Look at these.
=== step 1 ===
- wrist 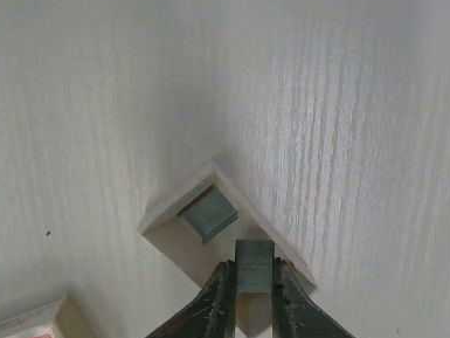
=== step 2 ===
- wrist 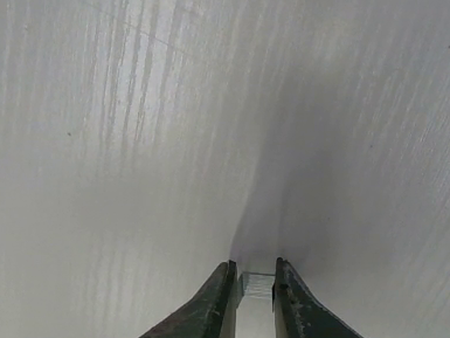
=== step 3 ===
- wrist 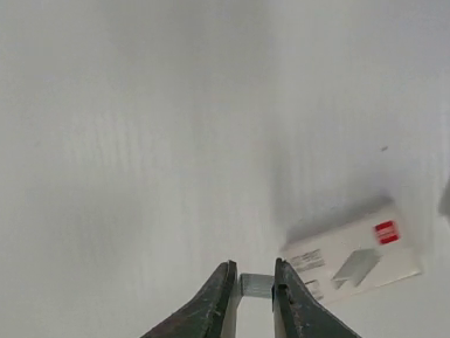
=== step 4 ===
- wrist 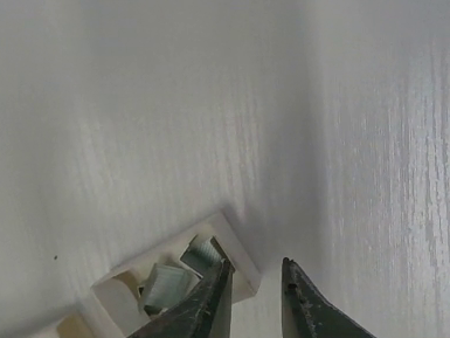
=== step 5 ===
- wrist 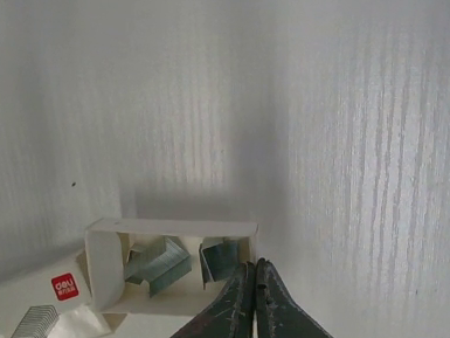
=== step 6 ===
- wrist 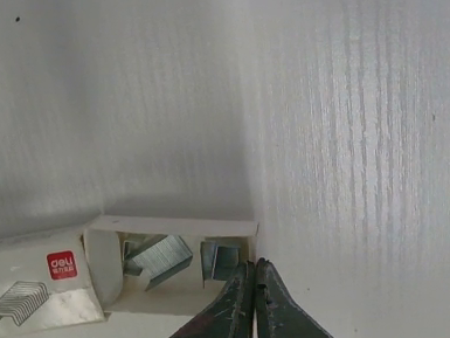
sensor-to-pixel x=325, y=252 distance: 0.158 metres.
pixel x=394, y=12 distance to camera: 0.140 metres.
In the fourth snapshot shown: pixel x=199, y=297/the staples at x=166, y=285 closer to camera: Pixel x=199, y=297.
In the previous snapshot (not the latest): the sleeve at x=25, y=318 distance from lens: 0.165 metres.
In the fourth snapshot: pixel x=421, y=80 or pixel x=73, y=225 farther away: Pixel x=73, y=225.
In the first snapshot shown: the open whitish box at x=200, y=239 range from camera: 0.148 metres.
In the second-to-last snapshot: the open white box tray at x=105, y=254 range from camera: 0.150 metres.
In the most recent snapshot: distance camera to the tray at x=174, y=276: 0.151 metres.
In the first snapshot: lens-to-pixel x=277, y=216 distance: 0.152 metres.
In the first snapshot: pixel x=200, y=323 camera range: 0.091 metres.
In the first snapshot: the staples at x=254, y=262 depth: 0.139 metres.
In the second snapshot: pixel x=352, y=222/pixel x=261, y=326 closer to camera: Pixel x=352, y=222.
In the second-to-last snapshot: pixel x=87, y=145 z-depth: 0.166 metres.
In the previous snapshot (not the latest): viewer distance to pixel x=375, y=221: 0.159 metres.
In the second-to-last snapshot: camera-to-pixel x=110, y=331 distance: 0.164 metres.
